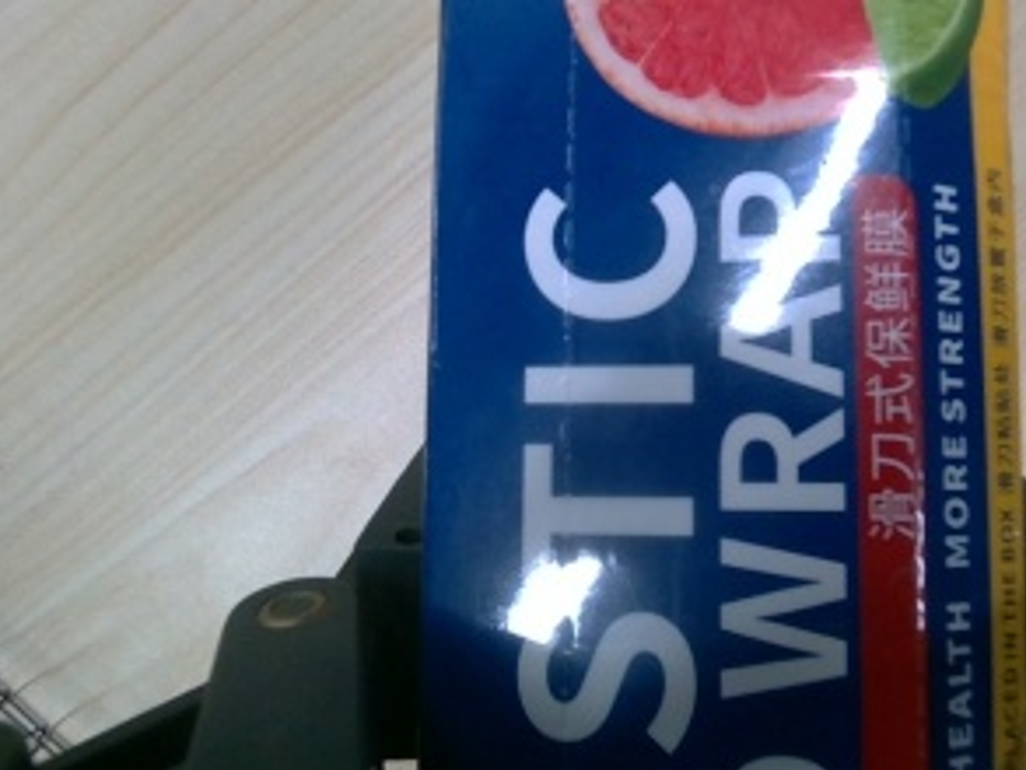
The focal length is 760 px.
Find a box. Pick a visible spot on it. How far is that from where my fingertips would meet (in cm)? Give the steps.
Where the fingertips would meet: at (684, 470), depth ≈ 11.4 cm
Box: at (726, 645), depth ≈ 6.7 cm
Forward = object depth - fingertip depth = 6.7 - 11.4 = -4.7 cm
Right of the fingertips ≈ 0.0 cm
Down from the fingertips ≈ 1.2 cm
Total distance = √(forward² + right² + down²) = √((-4.7)² + 0.0² + 1.2²) = 4.9 cm
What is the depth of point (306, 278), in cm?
21.3
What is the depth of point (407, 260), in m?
0.217
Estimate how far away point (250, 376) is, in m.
0.210
